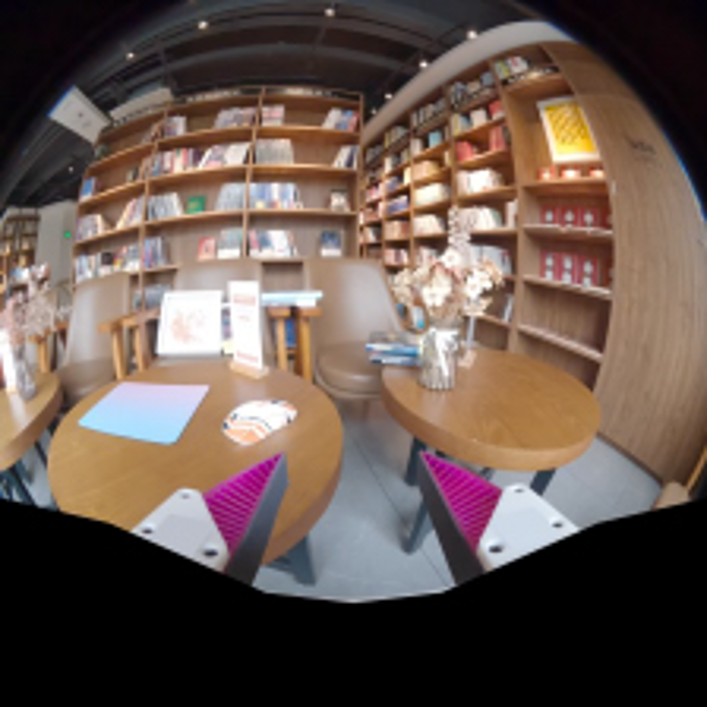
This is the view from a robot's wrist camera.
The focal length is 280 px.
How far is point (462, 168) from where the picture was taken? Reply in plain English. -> From the look of it, point (462, 168) is 210.6 cm from the camera.
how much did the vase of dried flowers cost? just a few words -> can't tell from the photo
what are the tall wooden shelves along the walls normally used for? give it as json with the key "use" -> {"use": "storing and displaying books"}
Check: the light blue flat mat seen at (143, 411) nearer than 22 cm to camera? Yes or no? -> No.
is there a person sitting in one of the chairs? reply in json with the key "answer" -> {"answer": "no"}
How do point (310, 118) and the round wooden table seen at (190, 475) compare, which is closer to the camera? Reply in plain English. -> Comparing point (310, 118) with the round wooden table seen at (190, 475), the nearer to the camera is the round wooden table seen at (190, 475).
